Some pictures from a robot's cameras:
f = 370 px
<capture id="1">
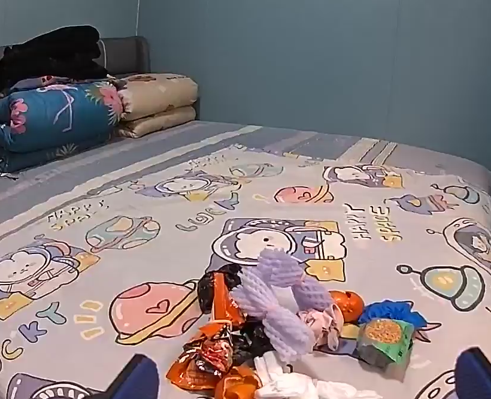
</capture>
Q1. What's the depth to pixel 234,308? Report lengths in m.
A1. About 0.46m from the camera.

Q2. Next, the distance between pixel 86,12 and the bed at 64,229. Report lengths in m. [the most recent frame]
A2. approx 1.99m

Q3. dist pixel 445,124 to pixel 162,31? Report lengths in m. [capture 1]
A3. Somewhere around 1.96m.

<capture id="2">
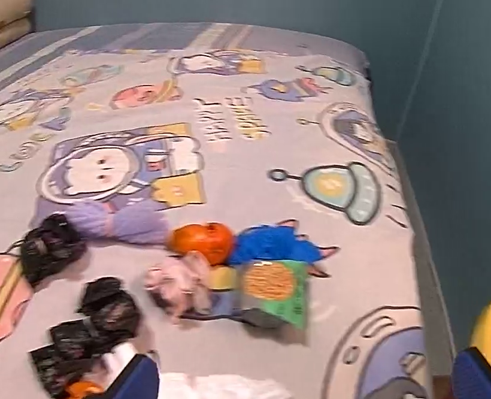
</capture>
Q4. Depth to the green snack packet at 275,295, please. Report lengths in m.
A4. About 0.31m.

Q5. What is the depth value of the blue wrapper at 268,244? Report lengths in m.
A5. Its depth is about 0.39m.

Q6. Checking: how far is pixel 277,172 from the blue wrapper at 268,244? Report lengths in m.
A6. It's about 0.19m.

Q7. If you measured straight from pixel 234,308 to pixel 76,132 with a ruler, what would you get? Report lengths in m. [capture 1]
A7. Roughly 1.42m.

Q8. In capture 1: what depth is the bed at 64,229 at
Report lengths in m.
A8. Roughly 0.84m.

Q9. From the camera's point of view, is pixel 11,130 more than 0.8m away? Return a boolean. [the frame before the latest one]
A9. True

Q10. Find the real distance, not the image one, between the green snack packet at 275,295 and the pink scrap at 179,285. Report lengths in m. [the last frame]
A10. The distance is about 0.09m.

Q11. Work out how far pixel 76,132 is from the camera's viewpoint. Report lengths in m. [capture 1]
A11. Pixel 76,132 sits about 1.56m away.

